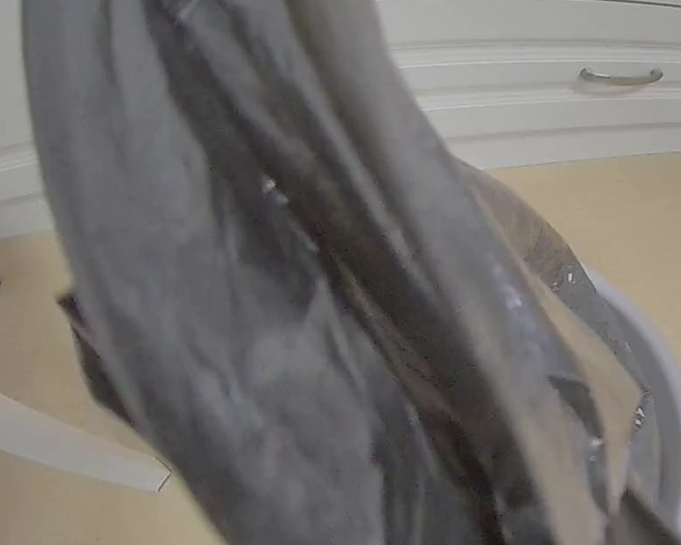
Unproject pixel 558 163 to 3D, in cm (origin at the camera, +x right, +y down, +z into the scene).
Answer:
(29.0, -15.0, 56.2)

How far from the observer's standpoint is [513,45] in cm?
39.5

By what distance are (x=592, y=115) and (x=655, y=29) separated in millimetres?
137

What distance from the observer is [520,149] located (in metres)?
0.534

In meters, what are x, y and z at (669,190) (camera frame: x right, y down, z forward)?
(0.451, -0.114, 0.517)

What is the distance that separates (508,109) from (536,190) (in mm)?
132

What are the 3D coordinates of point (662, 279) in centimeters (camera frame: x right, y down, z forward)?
(38.2, 1.6, 45.9)

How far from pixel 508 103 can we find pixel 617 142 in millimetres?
201

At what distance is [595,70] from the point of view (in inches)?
16.29

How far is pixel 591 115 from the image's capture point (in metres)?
0.472

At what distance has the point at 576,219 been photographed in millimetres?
520

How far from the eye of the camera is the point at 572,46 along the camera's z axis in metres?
0.390

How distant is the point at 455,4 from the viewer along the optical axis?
35.9cm

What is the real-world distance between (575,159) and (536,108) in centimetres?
13.8

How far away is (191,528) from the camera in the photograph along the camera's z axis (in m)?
0.431

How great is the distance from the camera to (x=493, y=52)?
404mm
